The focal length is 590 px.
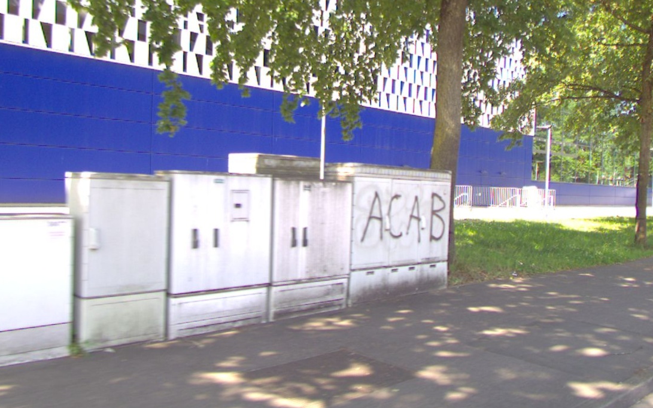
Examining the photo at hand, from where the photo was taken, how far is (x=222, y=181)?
18.2ft

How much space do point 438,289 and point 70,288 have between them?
198 inches

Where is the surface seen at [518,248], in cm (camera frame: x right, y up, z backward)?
(451, -101, -1429)

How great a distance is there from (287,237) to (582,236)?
14.2 meters

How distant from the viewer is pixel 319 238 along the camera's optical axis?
21.2ft

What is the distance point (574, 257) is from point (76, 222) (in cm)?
1091

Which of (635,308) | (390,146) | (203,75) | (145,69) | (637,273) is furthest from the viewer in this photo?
(390,146)

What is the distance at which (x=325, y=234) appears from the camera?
6.56 m

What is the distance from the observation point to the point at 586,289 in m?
8.87

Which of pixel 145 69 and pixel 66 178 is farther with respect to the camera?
pixel 145 69

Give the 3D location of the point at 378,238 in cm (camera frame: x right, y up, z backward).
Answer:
(62, -41, -725)

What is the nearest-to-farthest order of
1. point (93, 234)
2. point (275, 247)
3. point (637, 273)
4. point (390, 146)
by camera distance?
point (93, 234)
point (275, 247)
point (637, 273)
point (390, 146)

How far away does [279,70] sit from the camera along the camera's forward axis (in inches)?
432

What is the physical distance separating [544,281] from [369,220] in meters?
3.75

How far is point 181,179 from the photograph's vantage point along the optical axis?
5246 millimetres

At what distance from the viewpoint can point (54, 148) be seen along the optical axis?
61.0 feet

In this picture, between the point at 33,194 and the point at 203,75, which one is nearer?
the point at 33,194

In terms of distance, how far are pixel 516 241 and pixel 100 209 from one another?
41.1 ft

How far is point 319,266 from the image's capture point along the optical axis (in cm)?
651

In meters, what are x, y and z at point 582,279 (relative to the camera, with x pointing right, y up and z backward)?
(4.13, -1.18, -9.87)

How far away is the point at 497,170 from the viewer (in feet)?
127

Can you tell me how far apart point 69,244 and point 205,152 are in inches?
716

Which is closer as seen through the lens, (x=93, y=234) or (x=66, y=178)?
(x=93, y=234)
